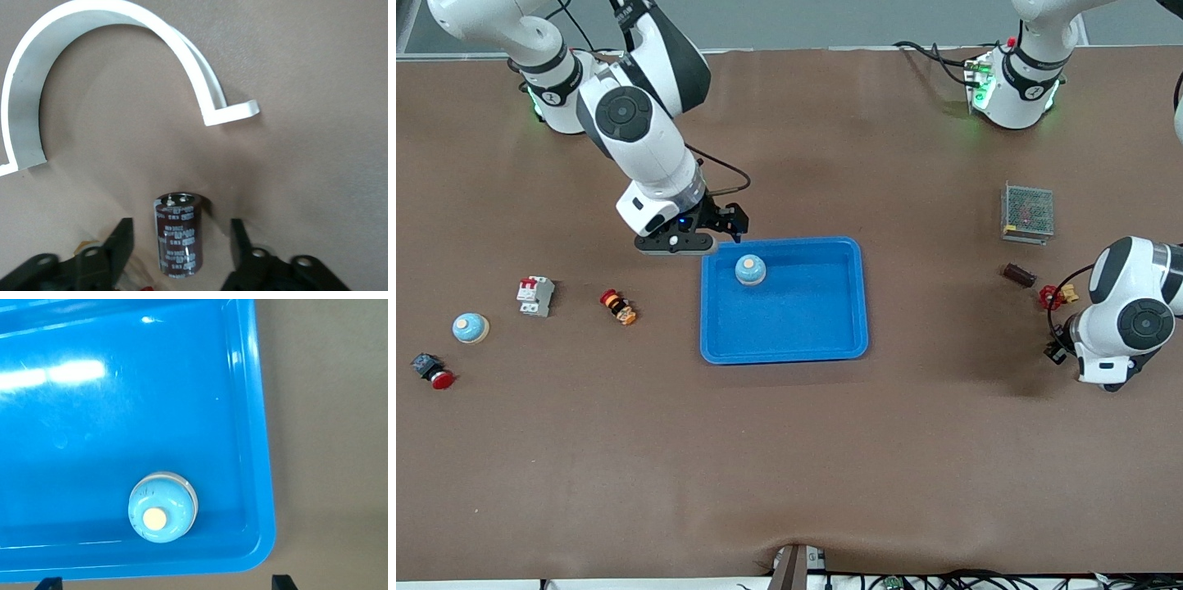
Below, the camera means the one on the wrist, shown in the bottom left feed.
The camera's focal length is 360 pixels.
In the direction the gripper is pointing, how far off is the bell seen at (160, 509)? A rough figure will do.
5 inches.
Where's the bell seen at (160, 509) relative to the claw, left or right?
Left.
